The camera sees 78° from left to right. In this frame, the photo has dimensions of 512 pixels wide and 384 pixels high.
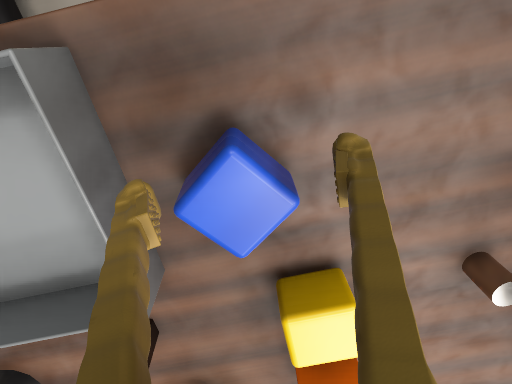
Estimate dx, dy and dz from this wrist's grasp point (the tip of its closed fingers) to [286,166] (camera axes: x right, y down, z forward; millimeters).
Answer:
(30, -11, 63)

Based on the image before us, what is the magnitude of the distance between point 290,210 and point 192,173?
7.3 centimetres

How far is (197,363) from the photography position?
1.071ft

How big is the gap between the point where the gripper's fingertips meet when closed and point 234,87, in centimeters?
7.2

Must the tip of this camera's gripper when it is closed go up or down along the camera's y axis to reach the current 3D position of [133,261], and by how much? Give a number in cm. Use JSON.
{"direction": "down", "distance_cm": 3.2}

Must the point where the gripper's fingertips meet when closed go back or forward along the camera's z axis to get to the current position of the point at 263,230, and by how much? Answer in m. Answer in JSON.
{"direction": "forward", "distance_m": 0.027}

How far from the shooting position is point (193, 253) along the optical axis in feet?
0.875

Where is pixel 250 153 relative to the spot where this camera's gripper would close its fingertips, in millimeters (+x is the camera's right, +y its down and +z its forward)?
(3, -15, 17)

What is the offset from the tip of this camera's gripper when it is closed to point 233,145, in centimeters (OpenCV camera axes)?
(-0.6, -1.8, 0.7)

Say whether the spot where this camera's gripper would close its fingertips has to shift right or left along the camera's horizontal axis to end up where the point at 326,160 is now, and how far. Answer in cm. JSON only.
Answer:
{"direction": "right", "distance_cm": 5.9}

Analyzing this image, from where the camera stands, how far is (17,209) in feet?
0.785

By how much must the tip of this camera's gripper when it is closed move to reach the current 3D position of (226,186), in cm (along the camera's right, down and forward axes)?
(-1.1, 0.5, 1.3)

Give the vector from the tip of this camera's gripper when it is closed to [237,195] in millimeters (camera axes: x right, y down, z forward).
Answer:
(-4, 11, 16)

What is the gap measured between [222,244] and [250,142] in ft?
0.230

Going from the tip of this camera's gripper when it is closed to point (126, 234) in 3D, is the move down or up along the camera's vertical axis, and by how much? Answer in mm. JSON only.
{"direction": "down", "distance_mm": 25}

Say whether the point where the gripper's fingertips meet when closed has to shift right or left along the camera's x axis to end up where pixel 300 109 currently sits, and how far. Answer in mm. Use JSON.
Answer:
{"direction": "right", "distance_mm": 37}

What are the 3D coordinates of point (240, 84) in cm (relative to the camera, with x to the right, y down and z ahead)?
(-1.0, -7.1, 20.9)

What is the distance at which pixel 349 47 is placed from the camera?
0.202 metres

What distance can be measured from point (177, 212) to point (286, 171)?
0.267 feet

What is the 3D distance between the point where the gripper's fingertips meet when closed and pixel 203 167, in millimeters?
34
